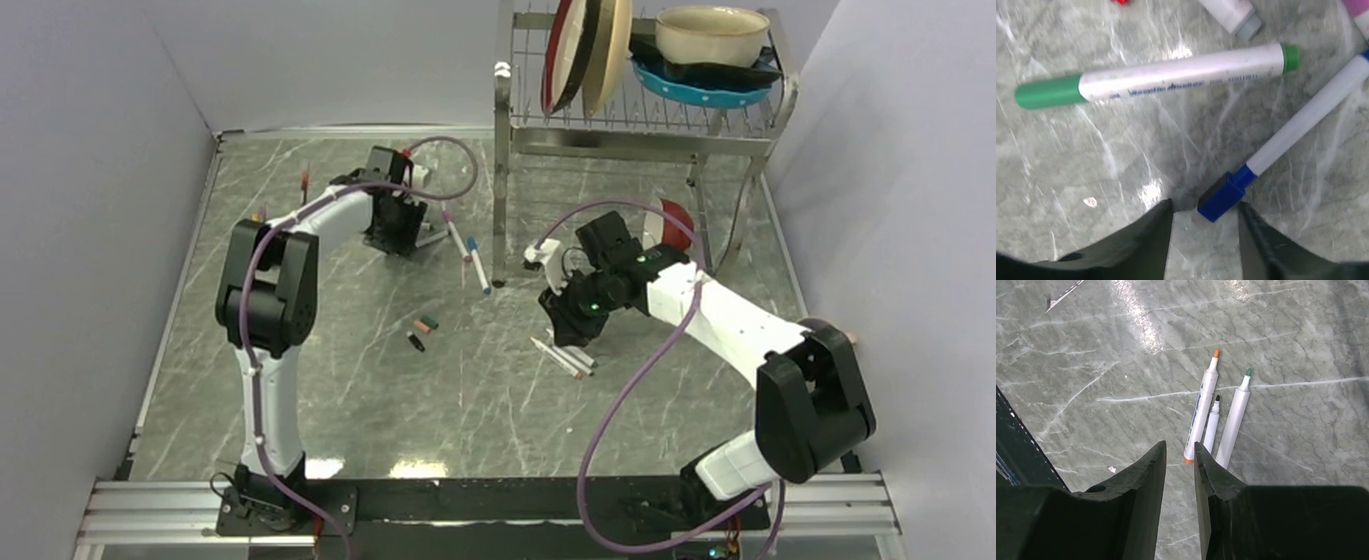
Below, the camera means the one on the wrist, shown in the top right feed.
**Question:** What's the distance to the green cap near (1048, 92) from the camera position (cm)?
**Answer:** The depth is 12.1 cm.

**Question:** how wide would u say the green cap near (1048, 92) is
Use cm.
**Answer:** Somewhere near 1.2 cm.

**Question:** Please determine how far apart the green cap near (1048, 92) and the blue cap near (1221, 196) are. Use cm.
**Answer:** My estimate is 9.0 cm.

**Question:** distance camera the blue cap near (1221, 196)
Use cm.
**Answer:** Approximately 13.6 cm.

